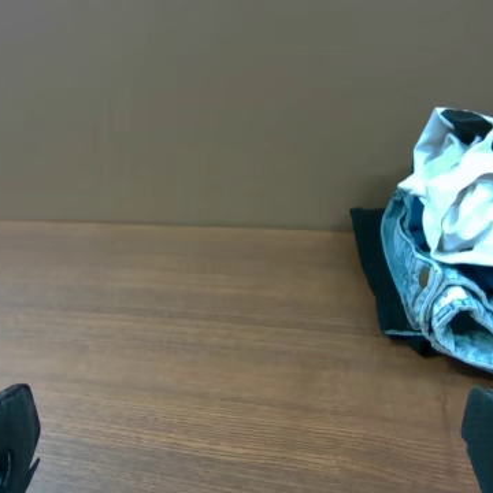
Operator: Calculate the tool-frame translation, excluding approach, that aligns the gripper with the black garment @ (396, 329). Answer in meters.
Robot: You'd move 0.120 meters right and 0.162 meters down.
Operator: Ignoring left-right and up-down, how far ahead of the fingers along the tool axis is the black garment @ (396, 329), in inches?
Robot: The black garment @ (396, 329): 10.2 inches.
